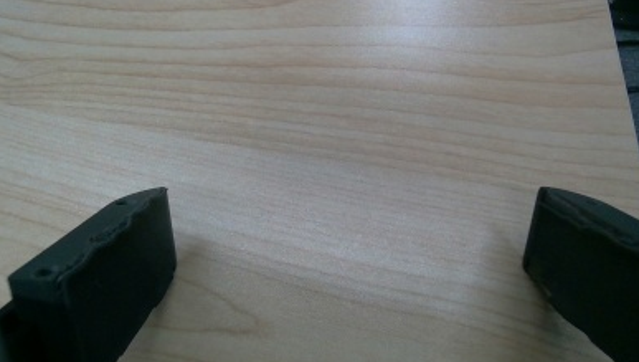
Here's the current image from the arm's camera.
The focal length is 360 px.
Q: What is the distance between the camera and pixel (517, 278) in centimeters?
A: About 9.5 cm.
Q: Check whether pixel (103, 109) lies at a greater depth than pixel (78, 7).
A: No
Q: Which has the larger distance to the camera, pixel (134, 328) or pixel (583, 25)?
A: Pixel (583, 25) is deeper.
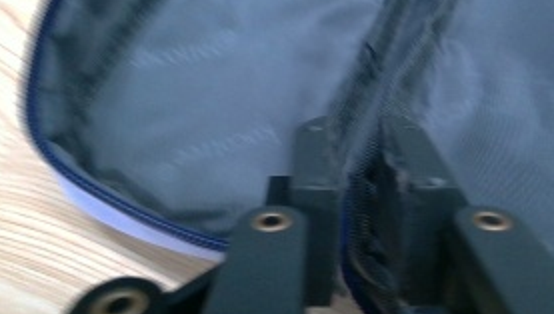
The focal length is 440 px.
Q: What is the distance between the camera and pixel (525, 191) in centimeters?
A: About 12.4 cm.
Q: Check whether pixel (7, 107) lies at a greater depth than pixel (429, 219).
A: Yes
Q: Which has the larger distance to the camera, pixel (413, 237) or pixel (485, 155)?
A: Pixel (485, 155) is deeper.
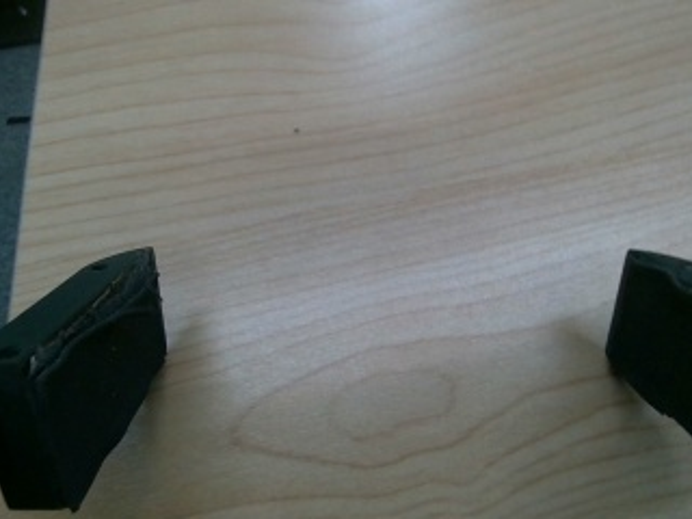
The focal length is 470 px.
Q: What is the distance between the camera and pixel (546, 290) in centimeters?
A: About 10.3 cm.
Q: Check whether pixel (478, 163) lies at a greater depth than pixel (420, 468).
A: Yes
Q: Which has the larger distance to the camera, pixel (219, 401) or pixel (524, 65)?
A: Pixel (524, 65) is deeper.
